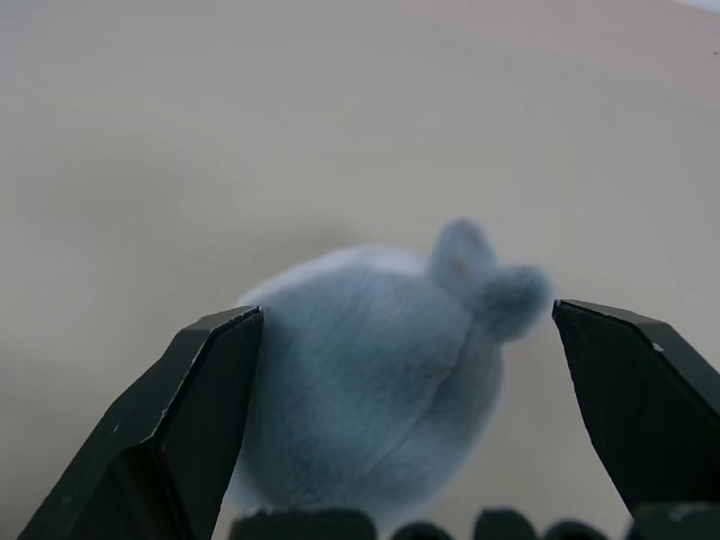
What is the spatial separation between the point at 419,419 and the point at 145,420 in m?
0.053

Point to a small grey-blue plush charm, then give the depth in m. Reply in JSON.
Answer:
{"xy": [370, 383], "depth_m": 0.091}

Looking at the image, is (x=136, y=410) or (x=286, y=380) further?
(x=286, y=380)

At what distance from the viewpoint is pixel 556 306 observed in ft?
0.312

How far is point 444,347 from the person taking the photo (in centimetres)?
9.4

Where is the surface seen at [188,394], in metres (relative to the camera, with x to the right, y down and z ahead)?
(-0.024, 0.018, 0.065)

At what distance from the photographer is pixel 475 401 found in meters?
0.098

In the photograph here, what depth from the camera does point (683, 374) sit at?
0.066 meters

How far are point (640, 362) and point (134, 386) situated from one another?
0.266 feet

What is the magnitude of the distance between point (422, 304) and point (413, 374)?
0.015 metres

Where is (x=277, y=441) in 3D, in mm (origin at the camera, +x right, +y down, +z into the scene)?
(-15, 35, 89)

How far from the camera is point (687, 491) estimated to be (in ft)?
0.213

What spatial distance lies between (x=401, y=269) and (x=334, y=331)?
0.021 metres

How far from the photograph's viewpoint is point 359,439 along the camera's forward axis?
88 millimetres

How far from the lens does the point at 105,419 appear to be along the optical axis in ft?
0.203

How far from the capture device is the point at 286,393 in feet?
0.298

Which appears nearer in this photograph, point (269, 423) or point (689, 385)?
point (689, 385)
